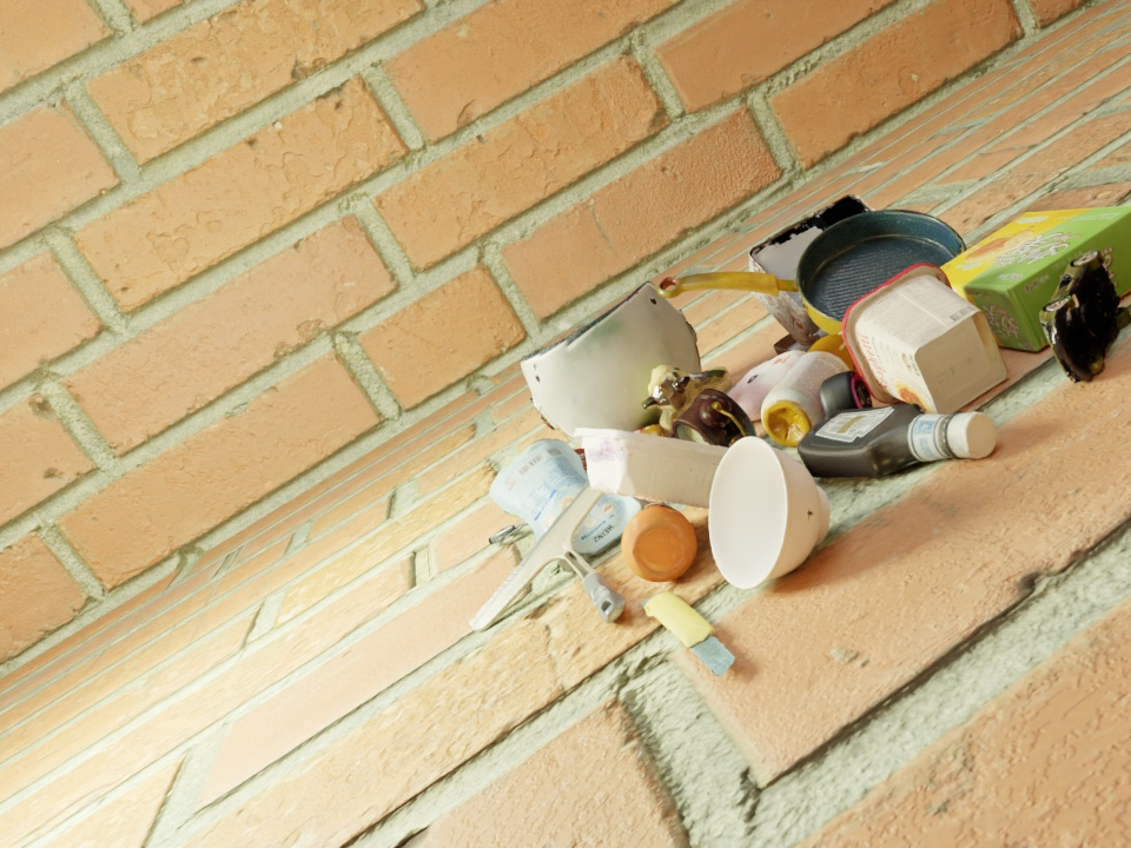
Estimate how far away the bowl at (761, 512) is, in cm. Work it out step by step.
Opposite edges: (755, 436), (755, 587)
Actual size ≈ 11.9 cm
Size in the image = 587 - 436 = 151 px
Focal length ≈ 1080 px
Depth = focal length · actual size / size in the image = 1080 · 11.9 / 151 = 85.1 cm
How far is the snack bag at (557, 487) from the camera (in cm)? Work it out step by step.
Opposite edges: (513, 459), (617, 543)
Actual size ≈ 14.6 cm
Size in the image = √((617 - 513)² + (543 - 459)²) = 134 px
Depth = focal length · actual size / size in the image = 1080 · 14.6 / 134 = 117.7 cm
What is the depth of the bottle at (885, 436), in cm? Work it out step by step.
Opposite edges: (798, 452), (995, 425)
Actual size ≈ 16.8 cm
Size in the image = √((995 - 798)² + (452 - 425)²) = 199 px
Depth = focal length · actual size / size in the image = 1080 · 16.8 / 199 = 91.2 cm
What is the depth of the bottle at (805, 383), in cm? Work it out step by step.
Opposite edges: (847, 349), (767, 436)
Actual size ≈ 12.4 cm
Size in the image = √((847 - 767)² + (436 - 349)²) = 118 px
Depth = focal length · actual size / size in the image = 1080 · 12.4 / 118 = 113.5 cm
